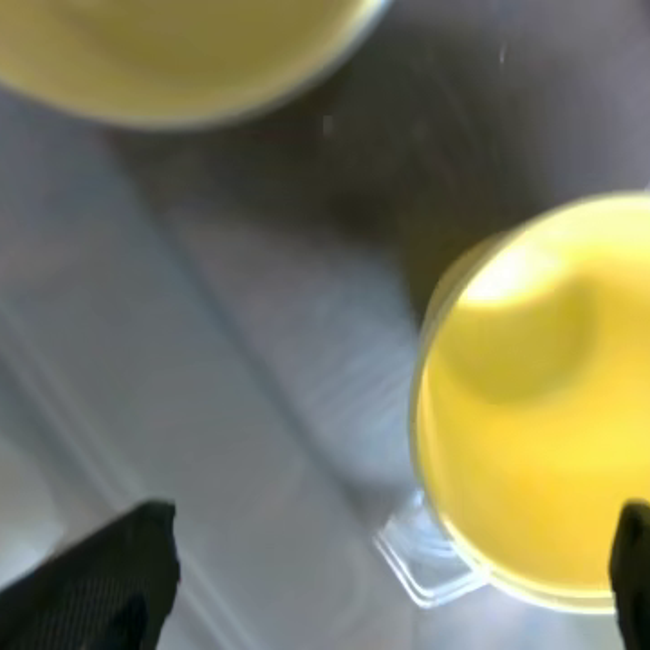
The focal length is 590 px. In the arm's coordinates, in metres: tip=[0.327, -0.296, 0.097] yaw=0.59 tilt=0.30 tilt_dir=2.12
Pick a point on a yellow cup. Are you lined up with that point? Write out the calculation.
Yellow cup: at (623, 381)
Where the gripper would land: (379, 382)
Error right in the picture ≈ 0.071 m
Error up in the picture ≈ 0.007 m
Picture right, in the arm's axes = (cos(yaw), sin(yaw)) = (cos(0.59), sin(0.59)) = (0.831, 0.556)
Picture up, in the arm's axes = (-sin(yaw), cos(yaw)) = (-0.556, 0.831)
Move = error right × picture right + error up × picture up = 0.071 × (0.831, 0.556) + 0.007 × (-0.556, 0.831) = (0.055, 0.045) m
Target = tip + move = (0.327, -0.296) + (0.055, 0.045) = (0.382, -0.251) m
Distance to move = √(0.055² + 0.045²) = 0.071 m
Lined up (within 0.02 m)? 0.071 ≥ 0.02, so no
